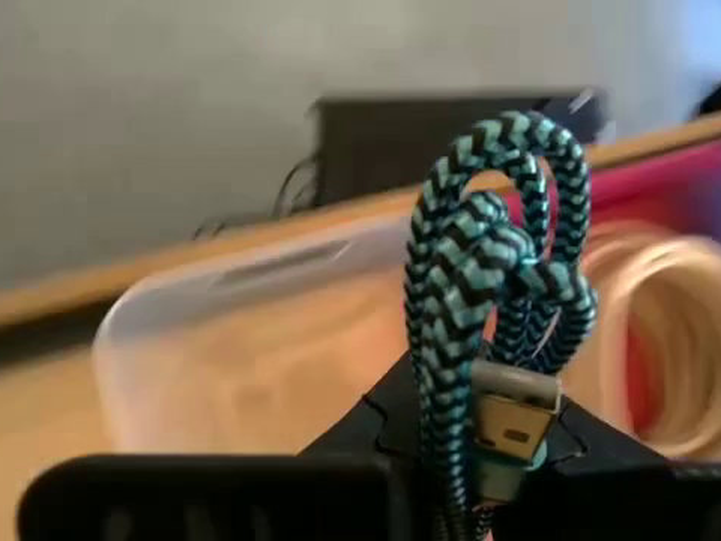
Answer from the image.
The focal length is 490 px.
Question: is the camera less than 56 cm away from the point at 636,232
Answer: Yes

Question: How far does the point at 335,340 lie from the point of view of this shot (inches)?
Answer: It's about 10 in away.

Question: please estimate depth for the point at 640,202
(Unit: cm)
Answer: I'd say 30 cm.

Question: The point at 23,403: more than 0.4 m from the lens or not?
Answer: No

